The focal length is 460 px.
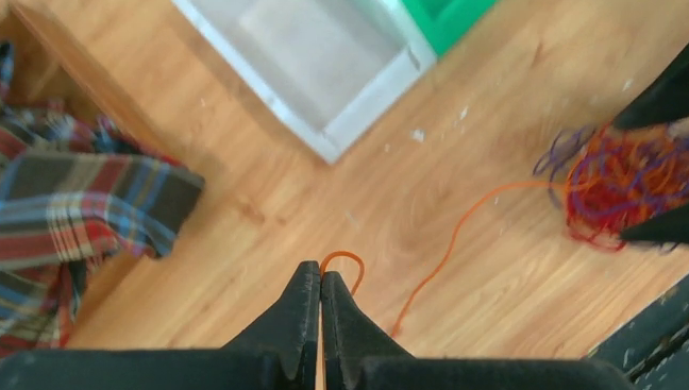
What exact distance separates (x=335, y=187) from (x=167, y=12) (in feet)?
0.805

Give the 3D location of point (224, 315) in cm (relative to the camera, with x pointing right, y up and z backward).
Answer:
(-11.6, -11.6, -43.4)

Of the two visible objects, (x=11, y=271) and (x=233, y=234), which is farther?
(x=233, y=234)

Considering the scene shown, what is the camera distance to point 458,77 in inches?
15.77

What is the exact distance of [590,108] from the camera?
38.0cm

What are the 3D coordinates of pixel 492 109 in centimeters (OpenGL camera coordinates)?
(12.4, 7.1, -39.4)

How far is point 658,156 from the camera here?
34.6 cm

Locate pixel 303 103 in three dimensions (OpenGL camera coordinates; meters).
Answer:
(-0.038, 0.083, -0.423)

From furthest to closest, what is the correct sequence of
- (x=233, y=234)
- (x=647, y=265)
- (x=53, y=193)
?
(x=233, y=234), (x=647, y=265), (x=53, y=193)

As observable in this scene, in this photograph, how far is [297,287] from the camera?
120 mm

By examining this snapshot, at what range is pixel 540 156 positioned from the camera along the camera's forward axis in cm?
38.5

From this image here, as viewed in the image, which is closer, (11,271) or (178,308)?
(11,271)

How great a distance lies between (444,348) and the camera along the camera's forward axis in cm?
39.4

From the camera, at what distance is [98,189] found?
0.331 meters

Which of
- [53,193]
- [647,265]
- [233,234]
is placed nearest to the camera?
[53,193]

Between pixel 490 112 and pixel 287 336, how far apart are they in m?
0.349

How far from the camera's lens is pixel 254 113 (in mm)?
435

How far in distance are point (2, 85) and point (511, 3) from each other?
0.453 m

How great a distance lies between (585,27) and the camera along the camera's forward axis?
0.383 metres

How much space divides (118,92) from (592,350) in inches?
19.56

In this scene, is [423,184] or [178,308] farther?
[178,308]

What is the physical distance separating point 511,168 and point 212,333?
12.36 inches

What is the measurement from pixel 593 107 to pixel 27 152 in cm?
45.4
